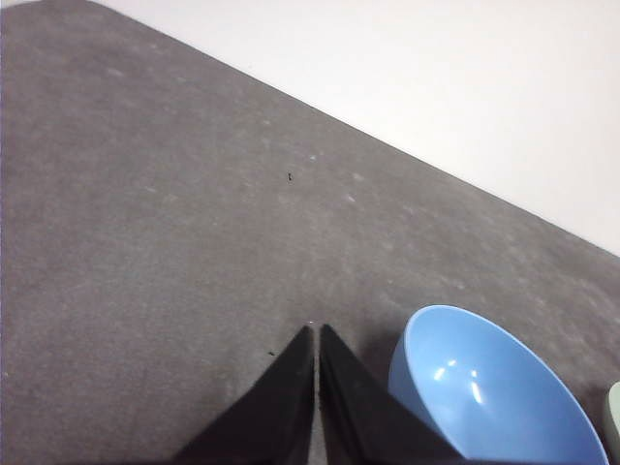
Pick the nearer of the surface at <201, 267> and the surface at <148, 391>.
the surface at <148, 391>
distance from the surface at <504, 397> to the bowl located at <494, 388>?
around 0.8cm
The surface at <504, 397> and the surface at <173, 435>: which is further from the camera?
the surface at <504, 397>
Estimate how far the surface at <162, 28> lies from the surface at <283, 91> in the physical scene.
around 19.2cm
